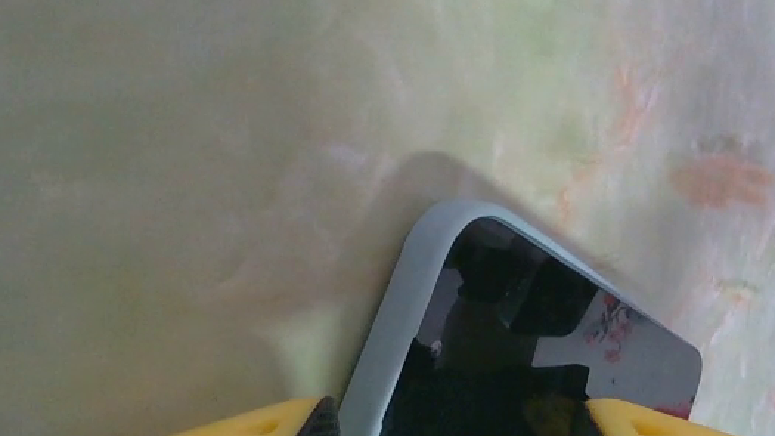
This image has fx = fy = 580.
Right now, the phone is 3 centimetres from the gripper tips.
